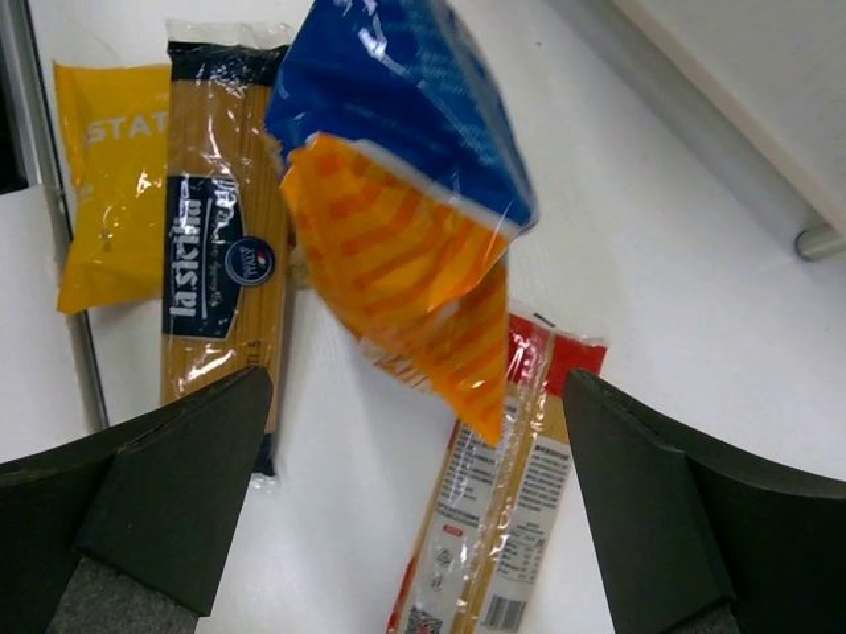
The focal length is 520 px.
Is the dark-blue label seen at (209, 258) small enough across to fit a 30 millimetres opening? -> No.
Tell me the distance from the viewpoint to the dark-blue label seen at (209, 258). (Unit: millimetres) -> Roughly 333 millimetres.
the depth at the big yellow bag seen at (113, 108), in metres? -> Roughly 0.353 metres.
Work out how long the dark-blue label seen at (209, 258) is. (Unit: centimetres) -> Roughly 10.4 centimetres.
